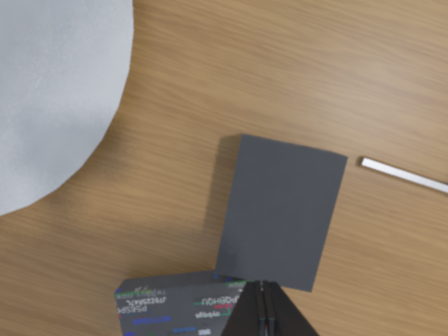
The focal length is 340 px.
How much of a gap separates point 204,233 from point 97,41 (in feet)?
0.398

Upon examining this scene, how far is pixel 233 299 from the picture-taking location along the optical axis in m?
0.193

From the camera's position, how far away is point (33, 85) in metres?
0.201

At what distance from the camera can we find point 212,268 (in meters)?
0.213

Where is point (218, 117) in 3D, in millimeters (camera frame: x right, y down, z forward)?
(-3, -29, 201)

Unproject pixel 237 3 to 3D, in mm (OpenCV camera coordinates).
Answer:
(8, -88, 192)

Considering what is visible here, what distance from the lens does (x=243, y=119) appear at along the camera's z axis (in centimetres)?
20.0

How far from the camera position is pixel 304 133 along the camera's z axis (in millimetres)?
199

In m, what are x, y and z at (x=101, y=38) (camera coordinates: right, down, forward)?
(-0.064, -0.067, 0.186)

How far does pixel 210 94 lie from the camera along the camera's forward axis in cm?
19.9

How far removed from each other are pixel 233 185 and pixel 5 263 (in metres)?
0.163

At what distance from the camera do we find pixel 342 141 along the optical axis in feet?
0.650

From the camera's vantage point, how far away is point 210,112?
0.658ft

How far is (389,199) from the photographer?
0.658 ft
